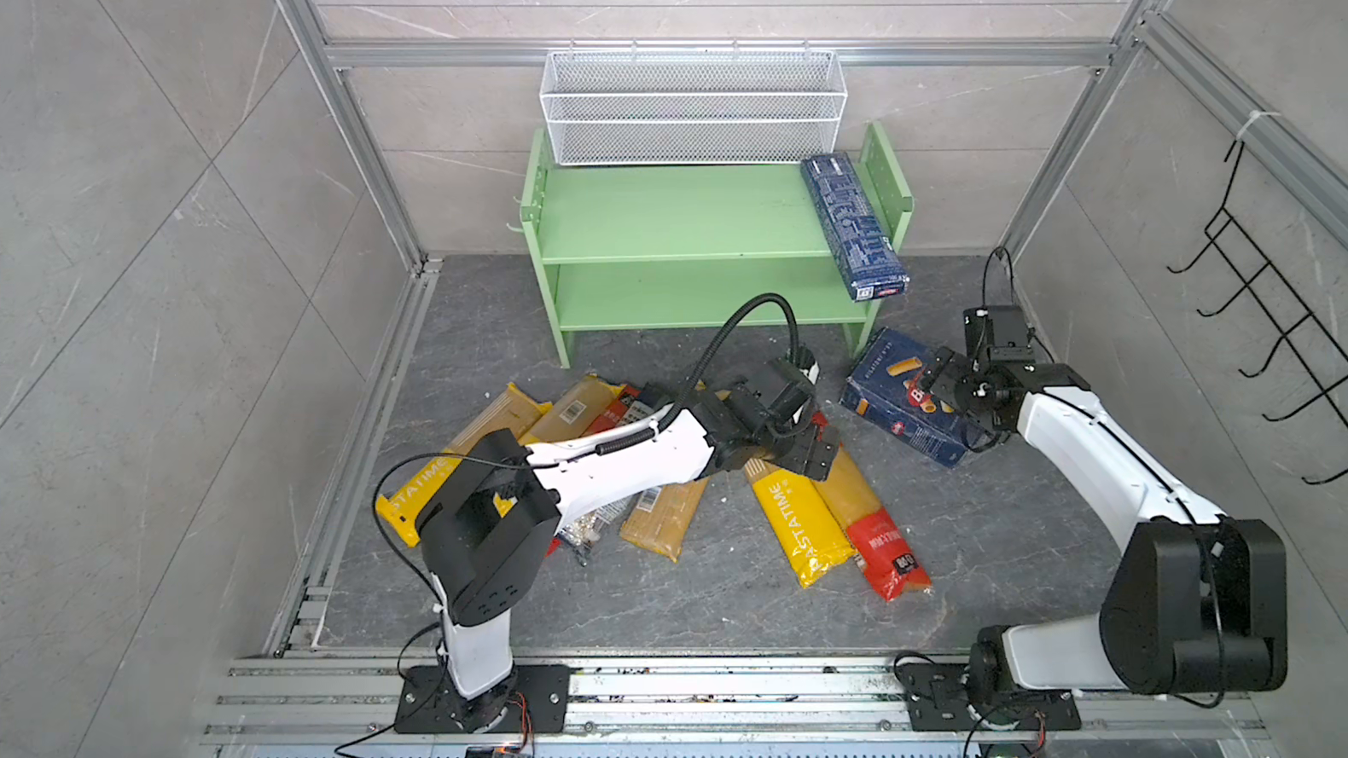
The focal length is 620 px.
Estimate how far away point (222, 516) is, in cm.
75.5
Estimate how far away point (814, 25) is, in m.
0.915
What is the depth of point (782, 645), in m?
0.792
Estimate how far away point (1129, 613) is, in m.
0.451
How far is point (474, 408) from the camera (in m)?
1.009
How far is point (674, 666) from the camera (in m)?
0.783
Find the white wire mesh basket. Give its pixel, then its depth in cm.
(589, 118), 101.9 cm
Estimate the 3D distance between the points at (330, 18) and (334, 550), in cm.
76.9
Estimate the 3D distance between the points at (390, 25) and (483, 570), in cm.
81.4
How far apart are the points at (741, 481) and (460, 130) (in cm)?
73.7
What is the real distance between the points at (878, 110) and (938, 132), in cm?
12.3
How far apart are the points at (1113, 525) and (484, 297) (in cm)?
100.0
